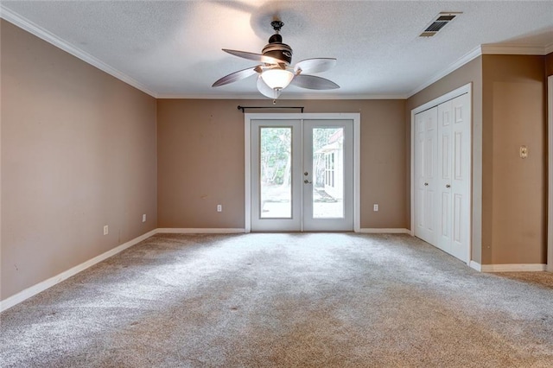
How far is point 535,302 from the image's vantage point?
2285 mm

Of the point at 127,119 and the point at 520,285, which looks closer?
the point at 520,285

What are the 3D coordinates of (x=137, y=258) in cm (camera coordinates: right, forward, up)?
(-174, 349, -94)

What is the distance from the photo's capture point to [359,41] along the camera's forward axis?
281cm

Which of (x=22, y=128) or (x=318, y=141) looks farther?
(x=318, y=141)

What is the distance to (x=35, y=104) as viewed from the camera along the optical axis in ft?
8.17

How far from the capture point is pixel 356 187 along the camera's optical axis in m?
4.91

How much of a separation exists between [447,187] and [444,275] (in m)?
1.32

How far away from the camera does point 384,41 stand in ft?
9.25

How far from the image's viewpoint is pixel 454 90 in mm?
3451

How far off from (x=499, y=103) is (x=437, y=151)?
1.03 meters

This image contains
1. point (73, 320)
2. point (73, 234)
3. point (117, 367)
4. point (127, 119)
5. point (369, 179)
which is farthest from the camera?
point (369, 179)

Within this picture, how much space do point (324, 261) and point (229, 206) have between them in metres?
2.17

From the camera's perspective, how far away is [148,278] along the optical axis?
2.83 metres

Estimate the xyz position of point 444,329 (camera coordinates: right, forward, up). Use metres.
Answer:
(1.15, 1.90, -1.00)

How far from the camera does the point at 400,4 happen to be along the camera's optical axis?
86.5 inches

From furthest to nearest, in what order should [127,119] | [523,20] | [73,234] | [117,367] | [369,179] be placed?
[369,179], [127,119], [73,234], [523,20], [117,367]

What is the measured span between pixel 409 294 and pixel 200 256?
7.89ft

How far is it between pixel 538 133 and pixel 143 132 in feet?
16.9

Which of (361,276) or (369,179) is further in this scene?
(369,179)

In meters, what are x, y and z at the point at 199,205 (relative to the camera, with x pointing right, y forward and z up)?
(-1.37, 4.93, -0.38)

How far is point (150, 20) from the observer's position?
7.94 feet

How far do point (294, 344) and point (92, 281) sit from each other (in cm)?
220
